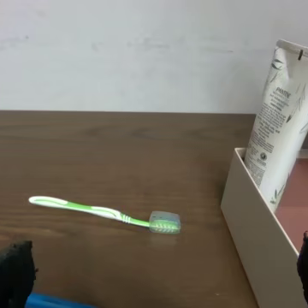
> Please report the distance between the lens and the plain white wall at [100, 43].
roughly 535 millimeters
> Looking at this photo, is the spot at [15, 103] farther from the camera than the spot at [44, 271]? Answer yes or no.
yes
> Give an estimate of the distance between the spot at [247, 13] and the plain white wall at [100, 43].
roughly 290 millimeters
